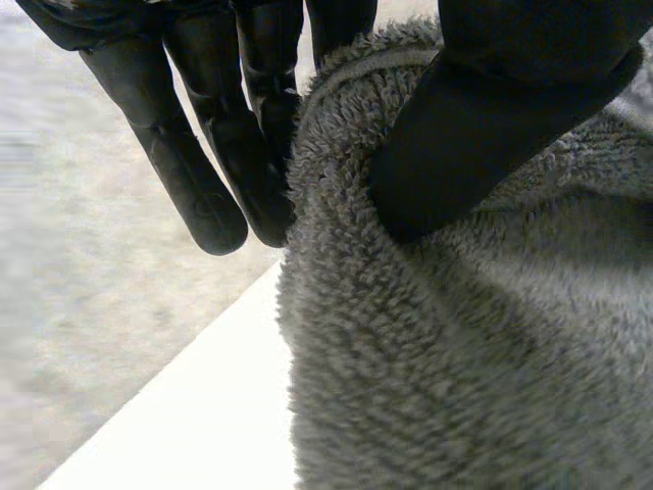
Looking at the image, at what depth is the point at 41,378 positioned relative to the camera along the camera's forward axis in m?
0.545

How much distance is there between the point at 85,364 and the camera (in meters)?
0.583

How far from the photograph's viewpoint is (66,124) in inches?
24.59

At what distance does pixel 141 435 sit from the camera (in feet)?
1.609

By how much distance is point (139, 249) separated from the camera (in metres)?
0.665

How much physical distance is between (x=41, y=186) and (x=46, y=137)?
0.079m

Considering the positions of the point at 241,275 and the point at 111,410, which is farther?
the point at 241,275

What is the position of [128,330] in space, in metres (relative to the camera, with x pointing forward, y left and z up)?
(0.631, 0.316, -0.130)

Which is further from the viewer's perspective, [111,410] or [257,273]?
[257,273]

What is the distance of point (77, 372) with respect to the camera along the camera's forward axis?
0.574 m

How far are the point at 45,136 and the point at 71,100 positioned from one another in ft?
0.254

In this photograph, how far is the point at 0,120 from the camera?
0.568m

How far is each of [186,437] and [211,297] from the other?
33.4cm

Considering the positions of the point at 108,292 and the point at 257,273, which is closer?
the point at 108,292

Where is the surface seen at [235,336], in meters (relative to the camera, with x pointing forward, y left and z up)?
(0.620, 0.143, -0.136)

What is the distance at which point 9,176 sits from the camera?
1.845 ft

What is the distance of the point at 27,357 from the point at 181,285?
0.238 m

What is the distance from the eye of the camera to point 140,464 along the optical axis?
43.2 cm

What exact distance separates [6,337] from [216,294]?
312 millimetres

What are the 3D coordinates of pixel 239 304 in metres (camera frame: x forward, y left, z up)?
(0.746, 0.164, -0.105)

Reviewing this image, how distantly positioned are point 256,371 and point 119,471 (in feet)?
0.600
